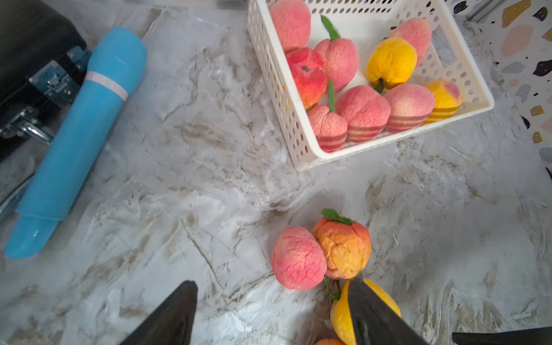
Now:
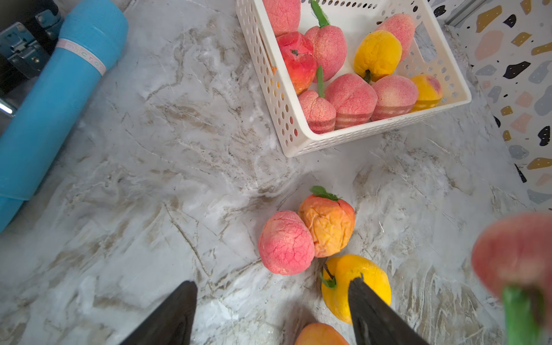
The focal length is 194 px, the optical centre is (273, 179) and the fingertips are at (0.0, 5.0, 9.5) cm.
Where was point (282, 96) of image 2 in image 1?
[292, 113]
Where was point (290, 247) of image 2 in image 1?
[302, 265]
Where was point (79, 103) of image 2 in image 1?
[105, 128]
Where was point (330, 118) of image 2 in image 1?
[341, 132]
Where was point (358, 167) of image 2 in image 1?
[370, 178]
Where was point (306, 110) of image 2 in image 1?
[316, 125]
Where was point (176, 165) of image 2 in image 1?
[192, 182]
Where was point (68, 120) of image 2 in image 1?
[96, 144]
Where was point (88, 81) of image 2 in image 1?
[113, 108]
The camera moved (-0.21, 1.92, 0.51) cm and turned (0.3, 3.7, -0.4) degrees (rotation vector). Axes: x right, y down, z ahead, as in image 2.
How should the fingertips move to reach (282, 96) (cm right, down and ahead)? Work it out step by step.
Match in image 1: (292, 113)
Lens distortion: small, but non-square pixels can throw off triangulation
Depth by eye ≈ 23.2 cm
Right of the camera ≈ 1.1 cm
Down from the camera ≈ -9.3 cm
From the fingertips = (right, down, depth) − fingertips = (1.1, -9.3, 23.2) − (0.0, 5.0, 9.5) = (1.1, -14.3, 13.7) cm
Between the fingers? no
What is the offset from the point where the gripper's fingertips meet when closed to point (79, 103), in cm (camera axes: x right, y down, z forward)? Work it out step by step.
Match in image 1: (105, 128)
Lens distortion: small
With the camera's turn undone = (105, 128) rotated by (-0.3, -3.7, 0.4) degrees = (82, 125)
Shift in y = 125 − 103 = 22 px
Pixels from centre = 125 − 179 = -54 px
Depth = (focal length × move down − pixels from centre × move ahead) / shift = (194 × 1.92 − (-54) × 0.51) / 22 = (372.48 − (-27.54)) / 22 = 400.02 / 22 = 18.2 cm
Right of the camera ≈ -18.1 cm
Down from the camera ≈ -6.7 cm
From the fingertips = (right, down, depth) − fingertips = (-18.1, -6.7, 18.2) − (0.0, 5.0, 9.5) = (-18.1, -11.7, 8.7) cm
Between the fingers? no
